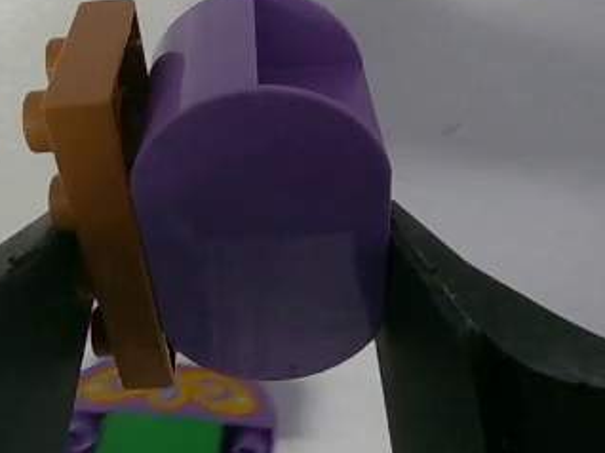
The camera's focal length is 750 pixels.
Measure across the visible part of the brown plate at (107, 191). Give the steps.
True size ≈ 6.0 cm
Edge pixels: (78, 8), (109, 353)
Size in the image = sqrt((109 - 78)^2 + (353 - 8)^2) = 346 px
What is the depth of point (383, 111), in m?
0.178
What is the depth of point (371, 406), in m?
0.226
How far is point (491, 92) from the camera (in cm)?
17.3
